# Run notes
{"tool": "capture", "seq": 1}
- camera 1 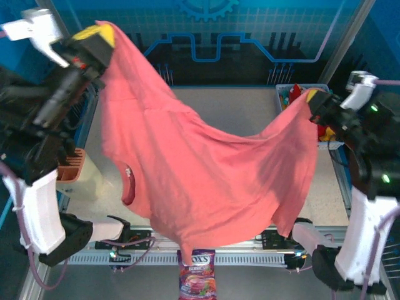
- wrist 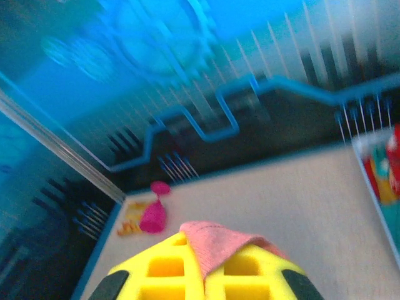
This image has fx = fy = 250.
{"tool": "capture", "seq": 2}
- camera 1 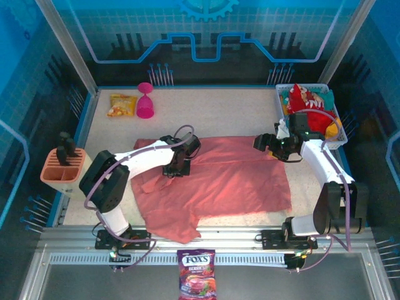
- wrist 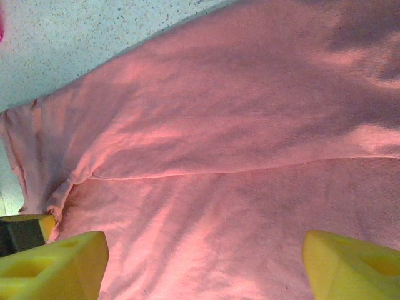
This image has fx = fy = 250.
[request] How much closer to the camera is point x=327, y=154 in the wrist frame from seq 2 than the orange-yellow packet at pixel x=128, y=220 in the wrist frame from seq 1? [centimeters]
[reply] 74.2 cm.
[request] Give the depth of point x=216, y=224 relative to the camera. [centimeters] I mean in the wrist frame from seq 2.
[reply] 22.9 cm.
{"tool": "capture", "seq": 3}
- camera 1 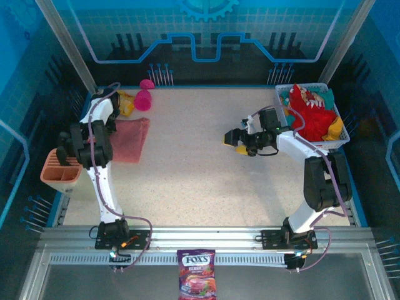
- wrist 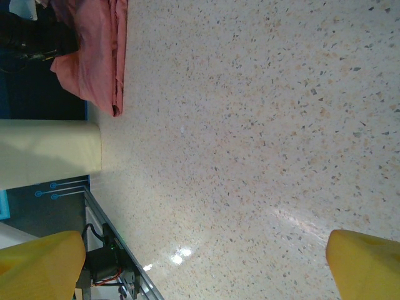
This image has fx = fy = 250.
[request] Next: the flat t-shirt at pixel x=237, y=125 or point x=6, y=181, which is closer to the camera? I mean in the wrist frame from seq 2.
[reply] The flat t-shirt at pixel x=237, y=125.
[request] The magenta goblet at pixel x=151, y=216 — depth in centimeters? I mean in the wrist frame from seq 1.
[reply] 79.6 cm.
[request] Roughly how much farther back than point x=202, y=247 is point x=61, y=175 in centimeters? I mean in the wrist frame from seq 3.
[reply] 25.1 cm.
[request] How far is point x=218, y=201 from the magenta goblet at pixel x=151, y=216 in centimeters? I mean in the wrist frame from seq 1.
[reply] 22.5 cm.
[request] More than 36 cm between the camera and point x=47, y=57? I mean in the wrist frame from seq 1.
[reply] Yes.
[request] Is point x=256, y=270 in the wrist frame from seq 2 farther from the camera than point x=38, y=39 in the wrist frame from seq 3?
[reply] No.
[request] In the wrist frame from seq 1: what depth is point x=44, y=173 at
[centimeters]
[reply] 88.4 cm.
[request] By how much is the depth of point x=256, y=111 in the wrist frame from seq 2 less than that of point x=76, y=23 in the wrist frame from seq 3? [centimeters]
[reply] 27.2 cm.
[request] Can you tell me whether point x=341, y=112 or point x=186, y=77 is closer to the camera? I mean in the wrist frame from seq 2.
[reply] Point x=341, y=112.
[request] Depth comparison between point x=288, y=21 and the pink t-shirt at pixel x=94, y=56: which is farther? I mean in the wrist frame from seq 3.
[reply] The pink t-shirt at pixel x=94, y=56.
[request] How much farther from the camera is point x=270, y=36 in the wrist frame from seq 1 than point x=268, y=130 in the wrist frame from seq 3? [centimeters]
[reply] 34.1 cm.
